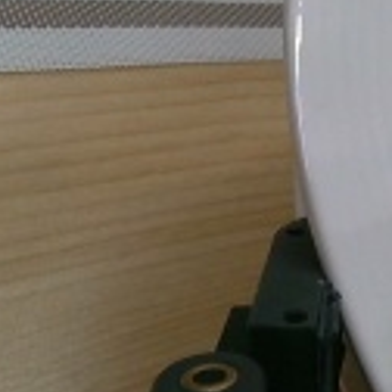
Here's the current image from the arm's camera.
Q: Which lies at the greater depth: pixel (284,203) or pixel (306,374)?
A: pixel (284,203)
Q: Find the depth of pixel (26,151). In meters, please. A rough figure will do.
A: 0.17
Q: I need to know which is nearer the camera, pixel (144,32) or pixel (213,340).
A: pixel (213,340)
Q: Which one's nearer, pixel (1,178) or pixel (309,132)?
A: pixel (309,132)
